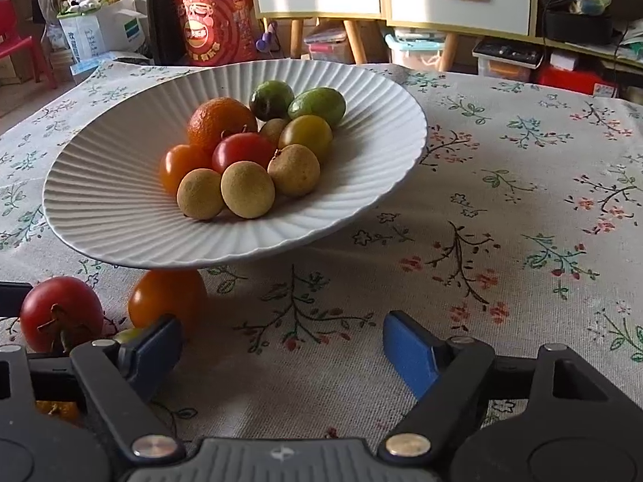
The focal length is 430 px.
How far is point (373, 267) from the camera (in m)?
0.148
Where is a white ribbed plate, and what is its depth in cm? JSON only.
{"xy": [105, 202], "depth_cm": 16.6}
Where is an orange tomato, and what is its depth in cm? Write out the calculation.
Position in the image: (163, 291)
Edges: (131, 292), (205, 305)
Span in pixels = √((205 − 131)² + (305 − 292)²) = 75 px
Real span ≈ 2.4 cm
Depth = focal length × real span ÷ span in pixels = 430 × 2.4 ÷ 75 = 13.8 cm
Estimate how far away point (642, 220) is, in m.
0.137
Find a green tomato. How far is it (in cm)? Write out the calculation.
Position in the image: (323, 101)
Edges: (294, 99), (344, 110)
Span in pixels = √((344 − 294)² + (110 − 99)²) = 51 px
Real span ≈ 2.3 cm
Depth = focal length × real span ÷ span in pixels = 430 × 2.3 ÷ 51 = 19.4 cm
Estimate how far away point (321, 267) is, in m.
0.151
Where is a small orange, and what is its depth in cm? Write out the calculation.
Position in the image: (221, 116)
Edges: (188, 137), (248, 108)
Span in pixels = √((248 − 188)² + (137 − 108)²) = 67 px
Real span ≈ 3.0 cm
Depth = focal length × real span ÷ span in pixels = 430 × 3.0 ÷ 67 = 19.3 cm
